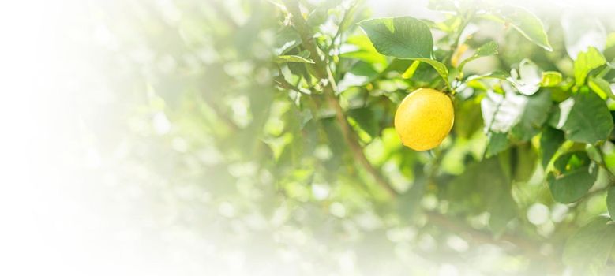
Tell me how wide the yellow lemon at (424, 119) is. ~6.1 centimetres.
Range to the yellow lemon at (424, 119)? ~94.4 centimetres.
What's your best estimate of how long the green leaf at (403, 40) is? ~9.8 centimetres.
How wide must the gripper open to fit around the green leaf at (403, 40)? ~4.5 centimetres.
